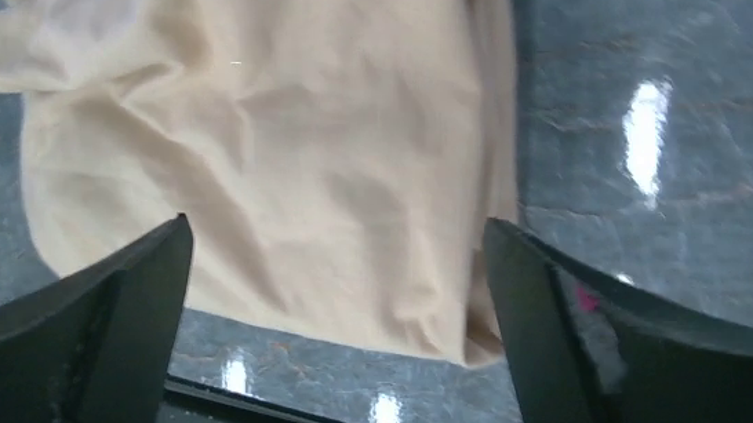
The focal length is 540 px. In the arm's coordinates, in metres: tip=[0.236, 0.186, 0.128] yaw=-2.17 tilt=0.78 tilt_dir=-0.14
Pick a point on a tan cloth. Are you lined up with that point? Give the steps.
Tan cloth: at (258, 46)
Where the gripper would land if lowered vertically: (411, 178)
Offset right in the image ≈ -0.069 m
Offset up in the image ≈ 0.052 m
Image right, in the arm's axes = (cos(yaw), sin(yaw)) = (cos(-2.17), sin(-2.17)) = (-0.564, -0.826)
Image up, in the arm's axes = (-sin(yaw), cos(yaw)) = (0.826, -0.564)
Move = offset right × image right + offset up × image up = -0.069 × (-0.564, -0.826) + 0.052 × (0.826, -0.564) = (0.082, 0.028) m
New position = tip + move = (0.236, 0.186) + (0.082, 0.028) = (0.318, 0.214) m
Length of the move = √(0.082² + 0.028²) = 0.087 m
Lined up (within 0.02 m)? 0.087 ≥ 0.02, so no
